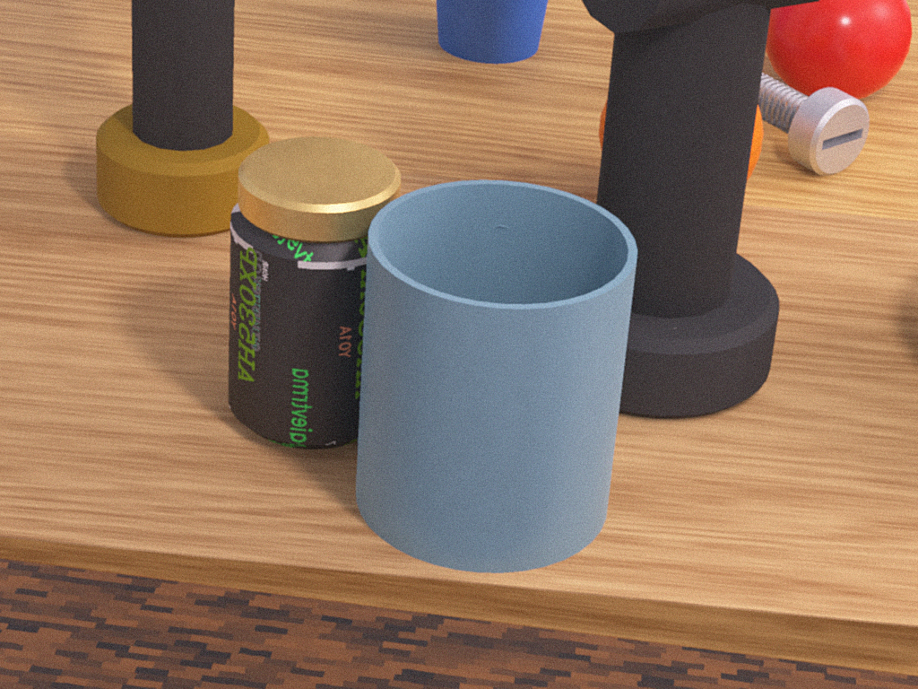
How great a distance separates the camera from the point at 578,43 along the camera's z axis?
117.4 cm

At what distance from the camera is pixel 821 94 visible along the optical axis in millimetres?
1048

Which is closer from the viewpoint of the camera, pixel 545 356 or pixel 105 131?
pixel 545 356

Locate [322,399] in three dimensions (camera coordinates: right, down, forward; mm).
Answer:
(-49, 20, 820)

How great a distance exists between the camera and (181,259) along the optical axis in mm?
953

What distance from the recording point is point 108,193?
0.970m

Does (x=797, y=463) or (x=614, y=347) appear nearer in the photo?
(x=614, y=347)

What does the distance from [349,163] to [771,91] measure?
1.067 ft

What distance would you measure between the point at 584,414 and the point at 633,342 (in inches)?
3.87

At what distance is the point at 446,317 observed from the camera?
28.88 inches

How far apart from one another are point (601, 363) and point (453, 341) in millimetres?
53

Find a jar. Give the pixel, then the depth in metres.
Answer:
(302, 287), 0.797 metres

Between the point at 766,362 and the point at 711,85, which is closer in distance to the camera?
the point at 711,85

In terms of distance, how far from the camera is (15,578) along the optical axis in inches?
77.68

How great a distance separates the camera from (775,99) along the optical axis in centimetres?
107.0

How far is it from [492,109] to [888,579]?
387 millimetres

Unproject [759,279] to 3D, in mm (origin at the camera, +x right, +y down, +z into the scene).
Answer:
(117, -25, 897)

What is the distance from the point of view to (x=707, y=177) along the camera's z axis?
838mm
